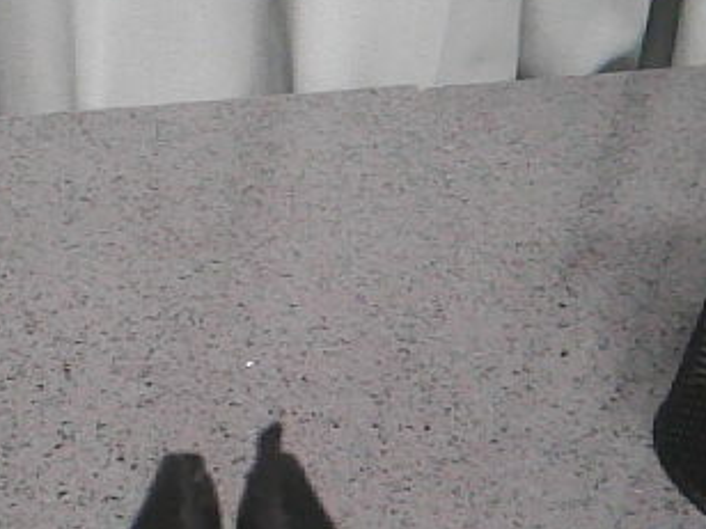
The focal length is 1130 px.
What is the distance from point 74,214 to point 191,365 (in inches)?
4.17

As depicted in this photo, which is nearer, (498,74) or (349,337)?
(349,337)

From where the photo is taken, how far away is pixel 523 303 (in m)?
0.46

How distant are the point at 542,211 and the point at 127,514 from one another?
25.4 centimetres

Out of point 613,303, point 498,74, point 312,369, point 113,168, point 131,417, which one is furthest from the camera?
point 498,74

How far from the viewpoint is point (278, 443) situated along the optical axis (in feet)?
1.16

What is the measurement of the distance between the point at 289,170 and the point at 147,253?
0.10 m

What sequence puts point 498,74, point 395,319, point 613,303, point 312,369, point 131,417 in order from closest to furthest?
point 131,417 < point 312,369 < point 395,319 < point 613,303 < point 498,74

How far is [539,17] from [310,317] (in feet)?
0.99

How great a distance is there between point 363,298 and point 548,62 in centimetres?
28.9

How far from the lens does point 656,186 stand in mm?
552

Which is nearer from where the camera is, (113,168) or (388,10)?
(113,168)

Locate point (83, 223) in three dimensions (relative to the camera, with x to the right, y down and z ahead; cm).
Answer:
(-11.3, -1.7, 46.4)

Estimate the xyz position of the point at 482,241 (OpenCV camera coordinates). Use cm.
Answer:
(5.5, -1.0, 49.4)

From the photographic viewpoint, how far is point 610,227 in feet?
1.69

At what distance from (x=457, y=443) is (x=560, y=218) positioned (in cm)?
16.1

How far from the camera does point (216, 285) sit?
443 mm

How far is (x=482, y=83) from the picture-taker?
621 mm

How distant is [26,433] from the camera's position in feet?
1.19

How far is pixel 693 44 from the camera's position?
68.6 centimetres

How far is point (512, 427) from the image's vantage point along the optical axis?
0.40 metres

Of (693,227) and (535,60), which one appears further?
(535,60)

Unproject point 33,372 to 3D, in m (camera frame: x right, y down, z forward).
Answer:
(-0.111, 0.038, 0.387)
